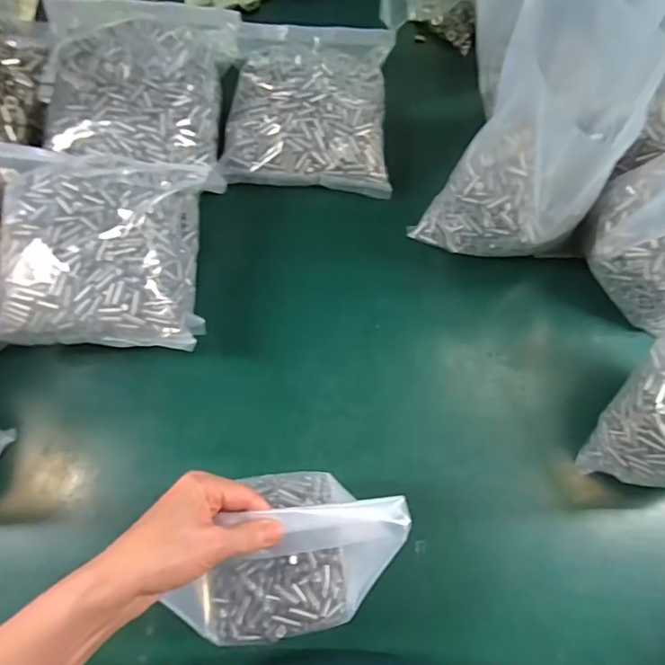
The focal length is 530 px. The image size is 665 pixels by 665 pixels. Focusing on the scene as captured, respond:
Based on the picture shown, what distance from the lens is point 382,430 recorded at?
1.643 ft

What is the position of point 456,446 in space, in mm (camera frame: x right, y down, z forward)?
(116, 107, 498)

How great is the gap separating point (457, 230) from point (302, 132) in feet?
0.607

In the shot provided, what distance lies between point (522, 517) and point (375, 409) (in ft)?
0.538

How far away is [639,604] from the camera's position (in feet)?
1.459

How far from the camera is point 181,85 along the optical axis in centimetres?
49.8

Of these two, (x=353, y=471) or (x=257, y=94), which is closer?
(x=353, y=471)

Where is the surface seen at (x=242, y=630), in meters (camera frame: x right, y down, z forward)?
(-0.061, 0.202, 0.359)

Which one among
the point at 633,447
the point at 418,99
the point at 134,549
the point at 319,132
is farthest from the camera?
the point at 418,99

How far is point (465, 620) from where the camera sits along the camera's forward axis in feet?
1.475

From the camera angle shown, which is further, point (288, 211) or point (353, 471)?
point (288, 211)

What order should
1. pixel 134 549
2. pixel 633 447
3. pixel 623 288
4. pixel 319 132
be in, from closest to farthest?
pixel 134 549 < pixel 633 447 < pixel 623 288 < pixel 319 132

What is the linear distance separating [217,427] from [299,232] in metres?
0.220

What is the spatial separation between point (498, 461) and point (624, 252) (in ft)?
0.704

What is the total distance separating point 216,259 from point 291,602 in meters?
0.332

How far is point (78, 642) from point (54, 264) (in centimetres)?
28.8

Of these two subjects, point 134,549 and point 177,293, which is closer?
point 134,549

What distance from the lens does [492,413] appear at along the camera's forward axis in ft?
1.657

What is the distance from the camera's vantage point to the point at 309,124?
0.533 meters

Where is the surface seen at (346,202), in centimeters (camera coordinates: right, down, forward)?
(1.5, -14.0, 57.1)

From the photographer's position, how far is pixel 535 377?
20.29 inches

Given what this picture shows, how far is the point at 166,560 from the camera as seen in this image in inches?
11.81

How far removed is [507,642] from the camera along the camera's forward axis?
44.1 cm
